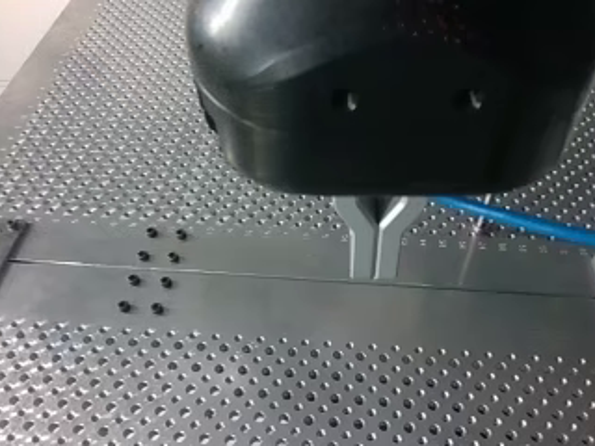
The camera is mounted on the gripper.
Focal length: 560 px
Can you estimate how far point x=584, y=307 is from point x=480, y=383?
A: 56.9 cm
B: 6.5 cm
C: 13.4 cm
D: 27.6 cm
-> C
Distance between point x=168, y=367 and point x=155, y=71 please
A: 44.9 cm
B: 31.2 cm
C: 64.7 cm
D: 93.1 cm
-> A
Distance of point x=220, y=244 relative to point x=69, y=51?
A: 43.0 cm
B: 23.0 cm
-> A
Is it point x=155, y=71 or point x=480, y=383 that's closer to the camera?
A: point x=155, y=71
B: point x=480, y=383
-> B
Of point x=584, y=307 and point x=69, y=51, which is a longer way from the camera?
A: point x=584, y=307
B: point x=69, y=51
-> B
